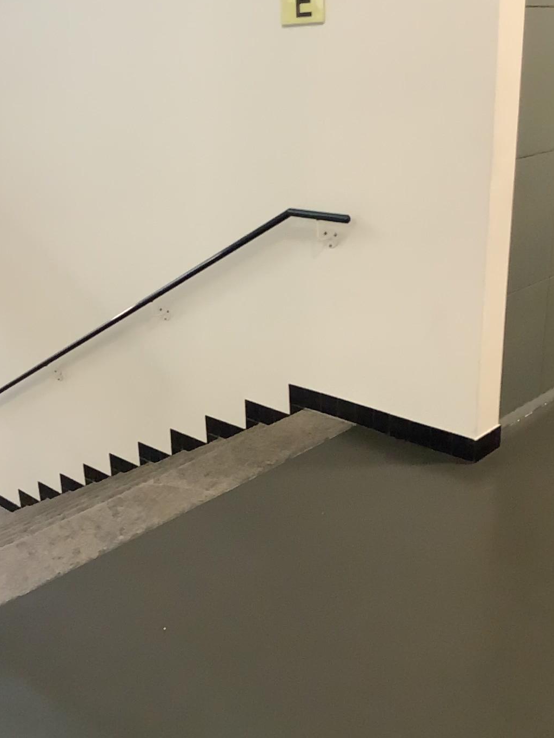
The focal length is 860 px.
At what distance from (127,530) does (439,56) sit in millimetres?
1928

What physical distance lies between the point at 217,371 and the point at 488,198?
175cm

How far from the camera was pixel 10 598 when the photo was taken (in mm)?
2516

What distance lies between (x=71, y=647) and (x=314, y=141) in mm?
2126

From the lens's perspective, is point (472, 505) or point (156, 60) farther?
point (156, 60)

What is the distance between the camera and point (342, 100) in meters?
3.28

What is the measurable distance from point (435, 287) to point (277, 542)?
1145 millimetres

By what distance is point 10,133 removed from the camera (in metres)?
4.88

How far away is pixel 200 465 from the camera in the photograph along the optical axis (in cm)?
339

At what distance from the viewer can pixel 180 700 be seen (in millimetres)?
2096

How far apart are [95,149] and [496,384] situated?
2408 mm

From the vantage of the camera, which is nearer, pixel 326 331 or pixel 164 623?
pixel 164 623

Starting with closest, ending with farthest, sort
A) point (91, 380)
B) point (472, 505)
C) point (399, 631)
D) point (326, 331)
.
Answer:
1. point (399, 631)
2. point (472, 505)
3. point (326, 331)
4. point (91, 380)

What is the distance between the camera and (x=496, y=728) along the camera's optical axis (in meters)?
1.98

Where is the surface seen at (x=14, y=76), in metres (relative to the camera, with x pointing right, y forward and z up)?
(-1.44, 4.72, 1.60)

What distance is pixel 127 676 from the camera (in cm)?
218

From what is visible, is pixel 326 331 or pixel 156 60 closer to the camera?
pixel 326 331

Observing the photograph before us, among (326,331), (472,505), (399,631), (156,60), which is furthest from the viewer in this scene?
(156,60)

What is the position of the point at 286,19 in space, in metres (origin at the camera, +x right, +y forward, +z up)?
(0.03, 3.35, 1.35)

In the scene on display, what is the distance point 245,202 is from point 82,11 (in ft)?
4.39

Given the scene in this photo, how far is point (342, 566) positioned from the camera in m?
2.64

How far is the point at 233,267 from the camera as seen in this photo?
3988mm

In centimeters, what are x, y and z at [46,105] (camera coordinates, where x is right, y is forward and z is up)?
(-123, 458, 141)
